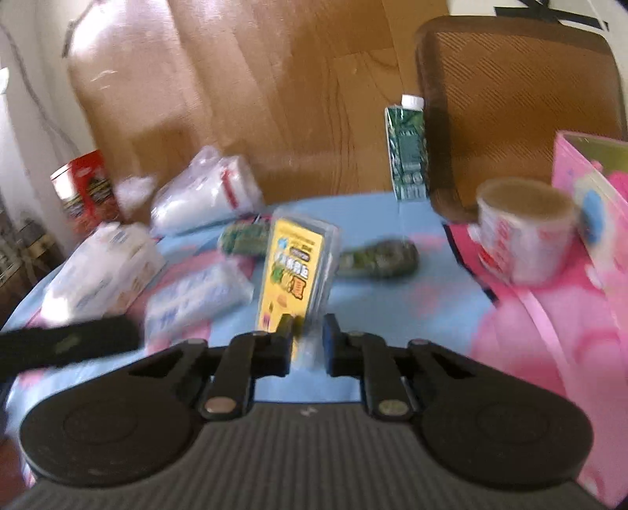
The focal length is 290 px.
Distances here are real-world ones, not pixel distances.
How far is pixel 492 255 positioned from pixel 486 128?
23.1cm

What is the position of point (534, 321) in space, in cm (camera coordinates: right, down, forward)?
(14.4, 4.5, 13.9)

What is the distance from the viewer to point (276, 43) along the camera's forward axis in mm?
342

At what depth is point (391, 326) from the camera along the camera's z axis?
0.181 m

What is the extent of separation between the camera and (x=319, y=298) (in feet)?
0.447

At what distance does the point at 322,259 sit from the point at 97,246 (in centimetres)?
26.5

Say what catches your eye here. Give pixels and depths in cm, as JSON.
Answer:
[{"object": "yellow pack", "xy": [293, 266], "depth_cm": 14.6}]

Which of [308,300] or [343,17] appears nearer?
[308,300]

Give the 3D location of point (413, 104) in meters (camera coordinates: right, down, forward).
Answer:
(0.129, -0.177, 0.305)

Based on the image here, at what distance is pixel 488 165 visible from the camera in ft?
1.103

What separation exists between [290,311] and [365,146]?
0.328 metres

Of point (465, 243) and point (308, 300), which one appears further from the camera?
point (465, 243)

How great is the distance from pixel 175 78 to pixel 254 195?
28.0 cm

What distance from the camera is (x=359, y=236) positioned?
291 mm

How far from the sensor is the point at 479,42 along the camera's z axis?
0.253m

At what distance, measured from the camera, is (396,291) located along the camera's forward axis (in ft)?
0.680

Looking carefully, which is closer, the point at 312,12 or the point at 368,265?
the point at 368,265

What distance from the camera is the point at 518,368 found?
120mm
